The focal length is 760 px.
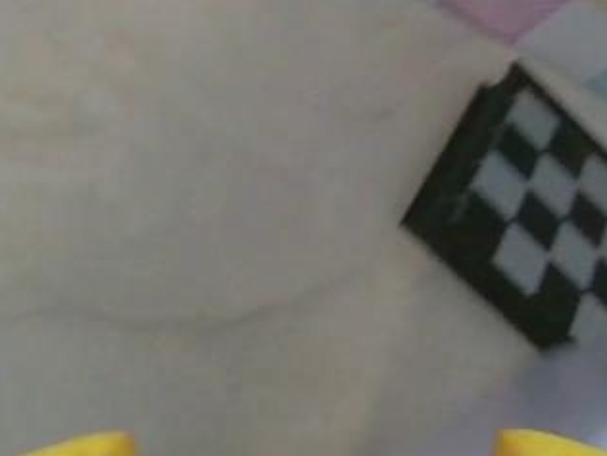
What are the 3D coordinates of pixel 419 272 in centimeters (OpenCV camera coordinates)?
(8.3, 3.1, 54.4)

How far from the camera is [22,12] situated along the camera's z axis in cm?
45.7

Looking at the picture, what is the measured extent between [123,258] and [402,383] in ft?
0.660

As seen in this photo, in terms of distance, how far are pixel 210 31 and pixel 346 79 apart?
11.2 cm

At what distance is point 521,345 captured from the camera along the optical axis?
0.569 metres

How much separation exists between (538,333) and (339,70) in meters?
0.245

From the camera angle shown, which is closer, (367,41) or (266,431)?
(266,431)

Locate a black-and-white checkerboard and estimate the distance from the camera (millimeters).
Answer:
[567,212], 582 millimeters

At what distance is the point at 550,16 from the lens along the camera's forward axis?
2.127ft

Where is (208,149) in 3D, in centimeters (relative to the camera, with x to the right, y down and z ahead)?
(-6.2, -5.2, 49.2)

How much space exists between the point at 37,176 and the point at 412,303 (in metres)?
0.263

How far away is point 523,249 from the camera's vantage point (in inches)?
21.46

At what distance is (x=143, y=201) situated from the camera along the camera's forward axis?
458mm

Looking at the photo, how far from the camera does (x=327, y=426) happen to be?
0.470 meters

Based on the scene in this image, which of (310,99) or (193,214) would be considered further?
(310,99)

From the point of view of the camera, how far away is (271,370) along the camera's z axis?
1.524ft

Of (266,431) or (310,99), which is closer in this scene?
(266,431)

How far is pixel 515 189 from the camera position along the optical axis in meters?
0.563
